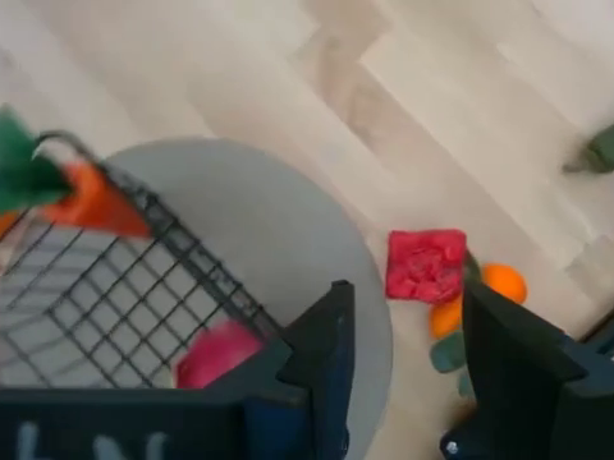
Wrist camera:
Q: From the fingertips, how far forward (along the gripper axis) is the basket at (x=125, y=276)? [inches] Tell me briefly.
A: 10.0 inches more.
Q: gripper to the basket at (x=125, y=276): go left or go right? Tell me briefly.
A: The answer is left.
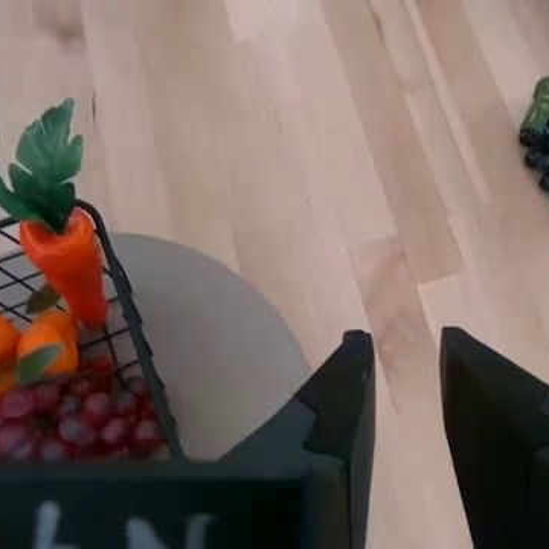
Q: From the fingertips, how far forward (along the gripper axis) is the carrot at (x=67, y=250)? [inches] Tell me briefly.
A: 7.0 inches more.
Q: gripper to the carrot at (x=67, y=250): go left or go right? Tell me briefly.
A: The answer is left.
